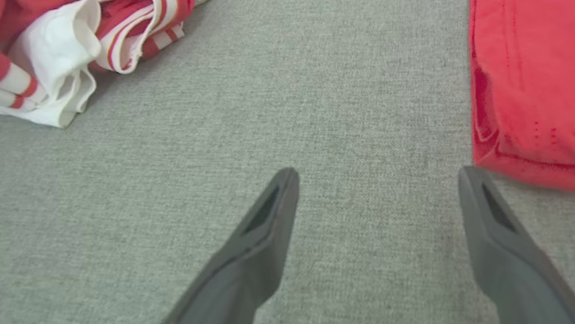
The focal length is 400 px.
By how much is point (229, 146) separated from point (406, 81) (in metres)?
0.084

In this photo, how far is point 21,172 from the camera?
0.210 m

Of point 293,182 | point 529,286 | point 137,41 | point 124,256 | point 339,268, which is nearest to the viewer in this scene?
point 529,286

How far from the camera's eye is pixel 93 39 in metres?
0.217

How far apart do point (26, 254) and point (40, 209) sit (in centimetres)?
2.1

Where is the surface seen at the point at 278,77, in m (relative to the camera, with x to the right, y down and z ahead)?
(-0.004, -0.041, 0.200)

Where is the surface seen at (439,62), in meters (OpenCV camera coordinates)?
(0.070, -0.047, 0.176)

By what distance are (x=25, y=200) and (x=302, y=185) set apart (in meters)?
0.126

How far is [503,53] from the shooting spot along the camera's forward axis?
0.490 ft

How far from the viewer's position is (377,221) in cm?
14.0

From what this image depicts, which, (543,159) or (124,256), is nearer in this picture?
(543,159)

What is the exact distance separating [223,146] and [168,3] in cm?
9.5

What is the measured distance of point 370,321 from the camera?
0.123 meters

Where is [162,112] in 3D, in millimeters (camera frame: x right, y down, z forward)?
(-59, -24, 207)

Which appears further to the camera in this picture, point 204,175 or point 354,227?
point 204,175

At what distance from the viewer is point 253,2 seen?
255mm

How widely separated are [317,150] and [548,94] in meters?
0.092

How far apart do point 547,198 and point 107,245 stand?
6.59 inches

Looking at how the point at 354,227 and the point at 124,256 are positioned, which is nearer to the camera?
the point at 354,227

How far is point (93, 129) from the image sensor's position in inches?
8.40

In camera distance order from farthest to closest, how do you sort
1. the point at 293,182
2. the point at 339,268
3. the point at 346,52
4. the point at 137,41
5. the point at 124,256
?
the point at 137,41
the point at 346,52
the point at 124,256
the point at 339,268
the point at 293,182

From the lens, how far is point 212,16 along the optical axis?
256 mm

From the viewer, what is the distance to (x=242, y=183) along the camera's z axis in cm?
16.8
